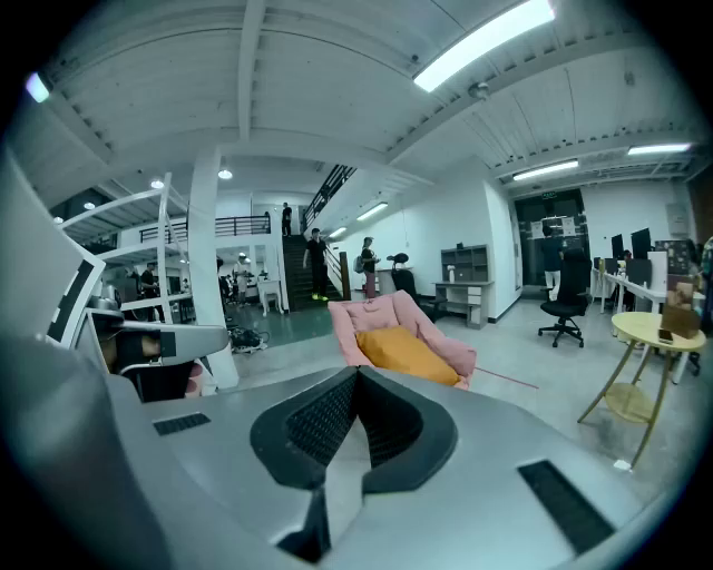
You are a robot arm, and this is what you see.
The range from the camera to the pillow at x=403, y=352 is 81 cm.
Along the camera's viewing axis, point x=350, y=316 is 106 cm out.
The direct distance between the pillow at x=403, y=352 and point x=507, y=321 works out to 270 cm.
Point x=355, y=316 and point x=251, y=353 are 136 cm apart.
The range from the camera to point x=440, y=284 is 274 cm.
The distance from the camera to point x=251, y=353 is 156 cm.
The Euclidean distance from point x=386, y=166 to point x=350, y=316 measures 236 cm.
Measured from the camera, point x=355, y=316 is 106 cm away.
